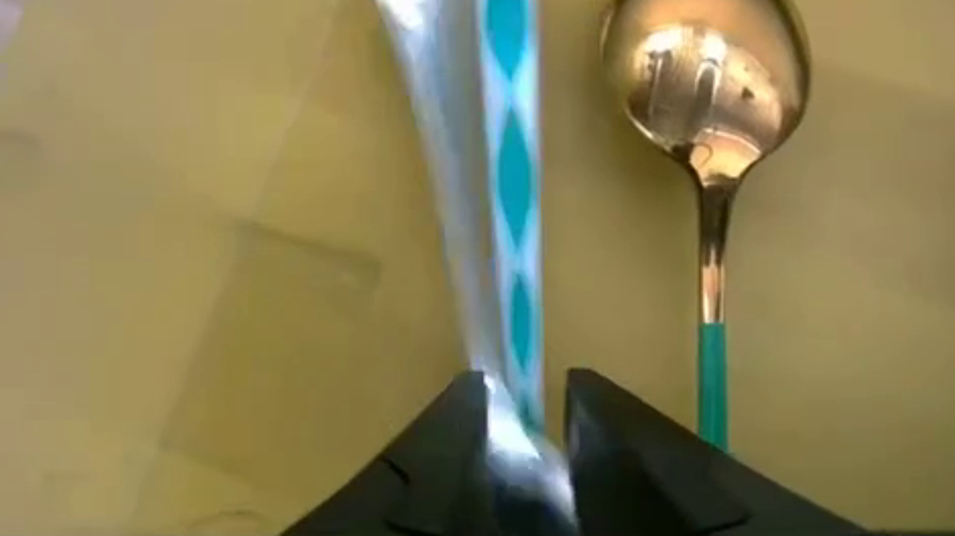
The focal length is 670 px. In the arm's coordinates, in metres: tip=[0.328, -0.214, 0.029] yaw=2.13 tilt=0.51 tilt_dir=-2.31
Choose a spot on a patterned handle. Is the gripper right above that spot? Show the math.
Patterned handle: pixel (517, 390)
Where the gripper would land: (547, 403)
Gap right in the picture ~ -0.006 m
Gap up in the picture ~ 0.003 m
Picture right, in the arm's axes = (cos(yaw), sin(yaw)) = (cos(2.13), sin(2.13)) = (-0.531, 0.848)
Picture up, in the arm's axes = (-sin(yaw), cos(yaw)) = (-0.848, -0.531)
Move = gap right * picture right + gap up * picture up = -0.006 * (-0.531, 0.848) + 0.003 * (-0.848, -0.531) = (0.001, -0.007) m
Target = tip + move = (0.328, -0.214) + (0.001, -0.007) = (0.329, -0.221) m
Length of the move = sqrt(0.001**2 + (-0.007)**2) = 0.007 m
Lined up (within 0.02 m)? 0.007 < 0.02, so yes
